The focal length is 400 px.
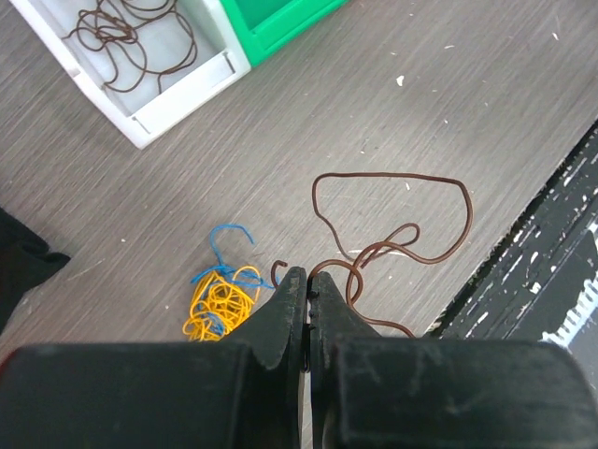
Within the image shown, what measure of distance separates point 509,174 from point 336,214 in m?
0.193

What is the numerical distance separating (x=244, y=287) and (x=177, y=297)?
0.064 meters

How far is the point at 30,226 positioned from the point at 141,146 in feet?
0.416

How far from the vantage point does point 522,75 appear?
420 mm

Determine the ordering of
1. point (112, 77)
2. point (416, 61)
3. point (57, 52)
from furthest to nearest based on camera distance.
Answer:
point (416, 61), point (112, 77), point (57, 52)

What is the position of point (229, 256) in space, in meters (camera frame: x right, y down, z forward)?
(-0.066, 0.031, 0.386)

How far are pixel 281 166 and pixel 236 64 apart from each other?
0.100 metres

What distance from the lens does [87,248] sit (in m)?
0.370

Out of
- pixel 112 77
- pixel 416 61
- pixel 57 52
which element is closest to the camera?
pixel 57 52

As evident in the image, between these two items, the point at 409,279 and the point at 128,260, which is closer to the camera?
the point at 128,260

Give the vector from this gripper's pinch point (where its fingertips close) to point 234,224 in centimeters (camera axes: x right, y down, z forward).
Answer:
(-6.4, -1.8, 23.6)

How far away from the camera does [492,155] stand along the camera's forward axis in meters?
0.418

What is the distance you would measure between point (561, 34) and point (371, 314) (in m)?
0.364

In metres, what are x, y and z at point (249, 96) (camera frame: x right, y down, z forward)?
(-0.047, -0.121, 0.385)

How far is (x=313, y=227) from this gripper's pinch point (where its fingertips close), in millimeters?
247

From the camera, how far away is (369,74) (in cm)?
39.9

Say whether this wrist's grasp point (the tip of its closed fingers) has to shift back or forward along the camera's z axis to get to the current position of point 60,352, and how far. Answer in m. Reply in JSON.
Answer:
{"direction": "back", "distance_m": 0.115}

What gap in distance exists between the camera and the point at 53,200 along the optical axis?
1.199 ft

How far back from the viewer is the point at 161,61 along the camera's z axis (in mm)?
368

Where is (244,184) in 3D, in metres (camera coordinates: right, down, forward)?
(-0.051, -0.038, 0.386)

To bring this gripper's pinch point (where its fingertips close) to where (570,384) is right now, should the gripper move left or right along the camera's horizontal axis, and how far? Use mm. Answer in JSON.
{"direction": "right", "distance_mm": 19}

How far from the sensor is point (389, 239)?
0.405 m

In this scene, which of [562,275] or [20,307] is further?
[562,275]

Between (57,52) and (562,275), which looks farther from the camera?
(562,275)

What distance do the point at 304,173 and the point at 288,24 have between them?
0.131 m

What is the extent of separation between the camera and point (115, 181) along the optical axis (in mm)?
372

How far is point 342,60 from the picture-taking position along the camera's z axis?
0.395 metres
